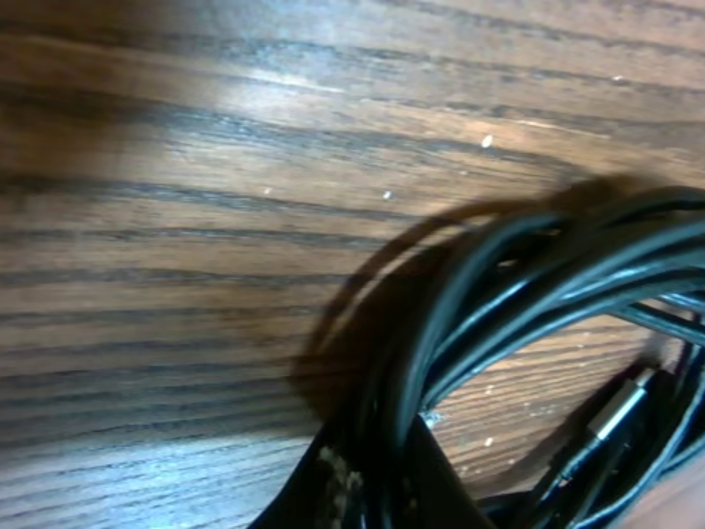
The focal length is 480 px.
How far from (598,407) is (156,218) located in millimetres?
146

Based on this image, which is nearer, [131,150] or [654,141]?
[131,150]

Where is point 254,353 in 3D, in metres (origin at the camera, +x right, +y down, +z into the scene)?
(-0.016, 0.015, 0.081)

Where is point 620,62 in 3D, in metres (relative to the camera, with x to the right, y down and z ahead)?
(0.048, -0.036, 0.081)

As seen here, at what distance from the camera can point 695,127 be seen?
9.9cm

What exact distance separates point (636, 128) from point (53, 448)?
0.12 metres

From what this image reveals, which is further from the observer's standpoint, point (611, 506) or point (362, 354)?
point (611, 506)

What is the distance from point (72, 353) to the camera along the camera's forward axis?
0.07 m

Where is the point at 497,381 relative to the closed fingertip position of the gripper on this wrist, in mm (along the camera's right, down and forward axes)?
(30, -5, 21)

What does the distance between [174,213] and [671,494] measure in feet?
0.98

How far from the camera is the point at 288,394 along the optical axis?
3.48 inches

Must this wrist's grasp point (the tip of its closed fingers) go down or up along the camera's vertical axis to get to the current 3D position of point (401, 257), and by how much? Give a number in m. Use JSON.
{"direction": "up", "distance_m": 0.035}

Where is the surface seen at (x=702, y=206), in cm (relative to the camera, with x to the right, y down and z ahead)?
(7.9, -1.3, 10.2)

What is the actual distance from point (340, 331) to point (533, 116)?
5.0 centimetres

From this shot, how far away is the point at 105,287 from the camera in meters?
0.07

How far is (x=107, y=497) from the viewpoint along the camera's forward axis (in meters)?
0.08

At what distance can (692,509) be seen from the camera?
0.28 metres

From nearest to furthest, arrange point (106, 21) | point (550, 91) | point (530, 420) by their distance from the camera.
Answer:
point (106, 21)
point (550, 91)
point (530, 420)

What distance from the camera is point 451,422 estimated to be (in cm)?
11.7

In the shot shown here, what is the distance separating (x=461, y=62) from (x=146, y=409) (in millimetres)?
72

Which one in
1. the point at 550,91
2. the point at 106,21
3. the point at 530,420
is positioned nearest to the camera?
the point at 106,21

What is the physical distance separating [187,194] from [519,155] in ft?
0.18

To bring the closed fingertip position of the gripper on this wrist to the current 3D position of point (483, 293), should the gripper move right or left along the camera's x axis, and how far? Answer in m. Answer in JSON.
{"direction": "right", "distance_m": 0.020}

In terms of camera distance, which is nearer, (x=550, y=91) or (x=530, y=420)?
(x=550, y=91)

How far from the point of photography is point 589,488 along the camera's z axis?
0.14 metres

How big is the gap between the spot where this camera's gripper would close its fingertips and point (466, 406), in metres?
0.03

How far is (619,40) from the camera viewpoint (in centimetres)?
7.9
